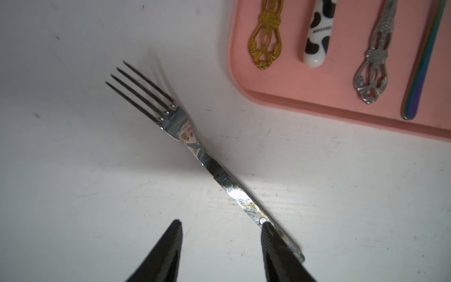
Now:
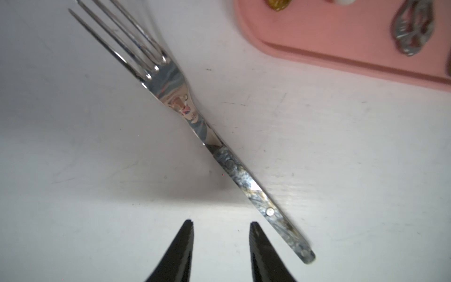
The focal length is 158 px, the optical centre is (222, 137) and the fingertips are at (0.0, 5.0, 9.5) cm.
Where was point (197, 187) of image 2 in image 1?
[197, 203]
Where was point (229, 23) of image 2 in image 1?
[224, 76]
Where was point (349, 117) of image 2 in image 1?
[323, 149]
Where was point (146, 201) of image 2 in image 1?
[155, 213]
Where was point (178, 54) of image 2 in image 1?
[183, 99]
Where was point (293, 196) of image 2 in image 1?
[277, 212]
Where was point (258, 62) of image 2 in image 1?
[247, 105]
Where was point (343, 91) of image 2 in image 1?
[317, 128]
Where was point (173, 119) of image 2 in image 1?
[179, 148]
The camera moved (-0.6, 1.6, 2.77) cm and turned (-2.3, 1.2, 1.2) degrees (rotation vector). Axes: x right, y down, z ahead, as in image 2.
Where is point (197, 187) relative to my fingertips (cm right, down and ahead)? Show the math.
Same point in image 1: (197, 203)
Lens distortion: small
With the camera's turn undone = (197, 203) rotated by (2.3, -1.2, -1.2) degrees = (195, 196)
Parallax in y = 196 - 187 = 9 px, too small to triangulate
Depth ≈ 12.1 cm
Right of the camera ≈ -2.0 cm
Down from the camera ≈ 3.6 cm
From the fingertips = (right, down, depth) - fingertips = (-2.0, 3.6, 12.1) - (0.0, 5.0, 9.5) = (-2.0, -1.4, 2.6) cm
Between the fingers? no
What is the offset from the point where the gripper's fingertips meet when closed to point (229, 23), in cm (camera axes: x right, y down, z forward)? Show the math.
Same point in image 1: (224, 76)
Lens distortion: small
With the camera's turn undone = (224, 76) rotated by (2.3, -1.2, -1.2) degrees = (219, 69)
Parallax in y = 69 - 23 = 46 px
Pixels from centre = 69 - 137 = -68 px
Depth = (focal length × move down - pixels from centre × move ahead) / parallax = (158 × 1.6 - (-68) × 2.77) / 46 = (252.8 - (-188.36)) / 46 = 441.16 / 46 = 9.6 cm
Right of the camera ≈ 0.4 cm
Down from the camera ≈ -6.5 cm
From the fingertips = (right, down, depth) - fingertips = (0.4, -6.5, 9.6) - (0.0, 5.0, 9.5) = (0.4, -11.5, 0.1) cm
Between the fingers? no
